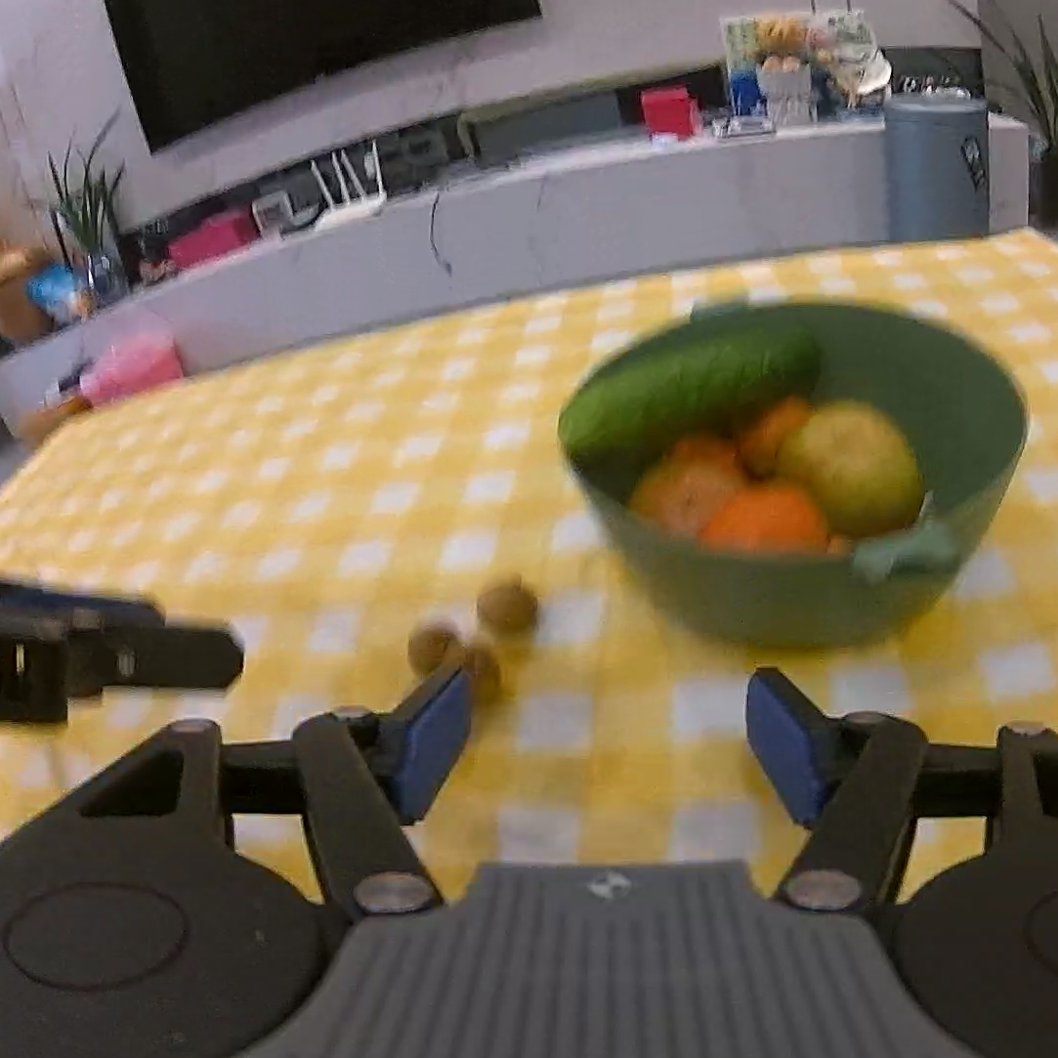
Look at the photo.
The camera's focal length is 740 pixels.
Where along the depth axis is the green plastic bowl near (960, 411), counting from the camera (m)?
approx. 0.312 m
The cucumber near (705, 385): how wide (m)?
approx. 0.039 m
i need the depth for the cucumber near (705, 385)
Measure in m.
approx. 0.308 m
